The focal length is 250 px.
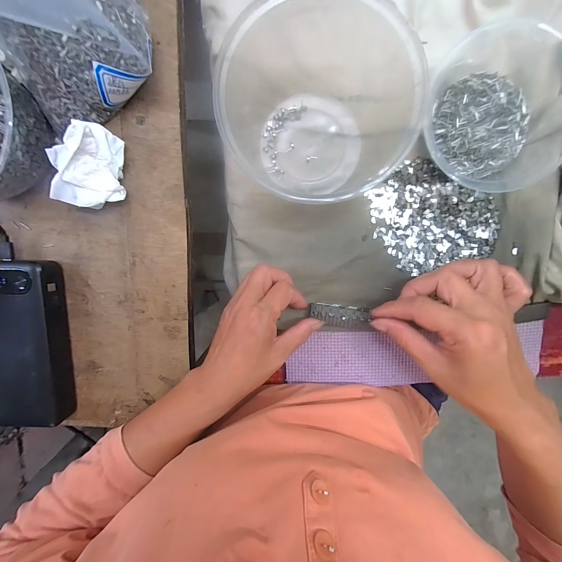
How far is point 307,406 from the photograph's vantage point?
24.0 cm

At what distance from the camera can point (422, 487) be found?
0.618 ft

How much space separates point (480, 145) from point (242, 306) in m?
0.26

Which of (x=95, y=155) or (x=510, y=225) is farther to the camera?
(x=510, y=225)

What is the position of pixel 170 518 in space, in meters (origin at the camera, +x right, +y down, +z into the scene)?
(-0.065, 0.139, 0.149)

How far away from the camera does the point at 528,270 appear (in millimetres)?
248

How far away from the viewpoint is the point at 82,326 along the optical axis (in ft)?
0.83

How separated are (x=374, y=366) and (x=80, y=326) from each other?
1.002 ft

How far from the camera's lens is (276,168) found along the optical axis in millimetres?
252

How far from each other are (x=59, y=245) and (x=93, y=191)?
0.07 m

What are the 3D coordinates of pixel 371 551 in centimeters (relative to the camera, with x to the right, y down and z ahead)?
(5.3, 15.9, 15.0)

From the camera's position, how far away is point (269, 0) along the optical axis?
6.68 inches

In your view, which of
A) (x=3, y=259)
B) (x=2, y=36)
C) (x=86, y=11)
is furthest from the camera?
(x=3, y=259)

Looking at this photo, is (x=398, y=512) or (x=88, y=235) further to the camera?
(x=88, y=235)

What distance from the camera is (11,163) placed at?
19.0 cm

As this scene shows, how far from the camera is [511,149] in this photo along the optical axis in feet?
0.76

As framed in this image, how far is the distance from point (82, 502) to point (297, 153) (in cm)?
35.7

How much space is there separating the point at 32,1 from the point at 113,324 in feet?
0.74

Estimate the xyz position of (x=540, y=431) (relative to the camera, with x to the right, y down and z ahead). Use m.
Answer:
(0.186, 0.107, 0.182)

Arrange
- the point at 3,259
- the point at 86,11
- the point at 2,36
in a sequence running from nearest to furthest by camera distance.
the point at 86,11, the point at 2,36, the point at 3,259

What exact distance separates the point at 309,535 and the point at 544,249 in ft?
0.99

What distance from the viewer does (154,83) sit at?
0.22 m
